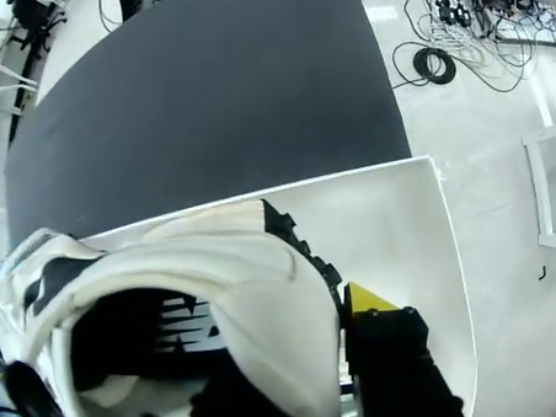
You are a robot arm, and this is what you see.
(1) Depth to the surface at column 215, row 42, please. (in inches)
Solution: 11.4 in
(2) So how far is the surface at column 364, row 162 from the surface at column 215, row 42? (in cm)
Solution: 25.2 cm
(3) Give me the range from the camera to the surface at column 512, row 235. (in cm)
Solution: 81.4 cm
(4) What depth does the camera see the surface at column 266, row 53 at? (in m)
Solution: 0.273 m
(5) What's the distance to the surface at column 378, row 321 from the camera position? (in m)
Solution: 0.087 m
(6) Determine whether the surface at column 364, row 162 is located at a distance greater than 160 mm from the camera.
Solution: yep
